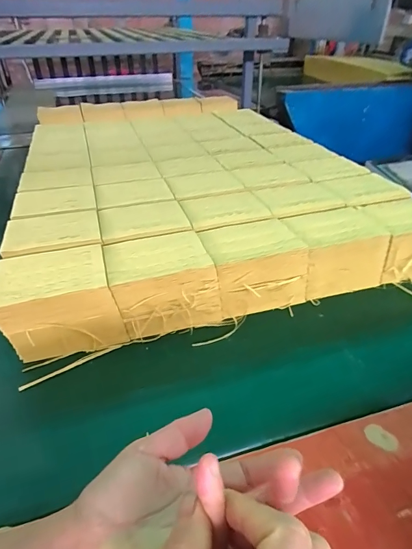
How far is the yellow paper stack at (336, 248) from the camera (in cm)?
70.5
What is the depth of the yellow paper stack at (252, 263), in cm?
65.9
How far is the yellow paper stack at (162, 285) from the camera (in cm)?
62.2
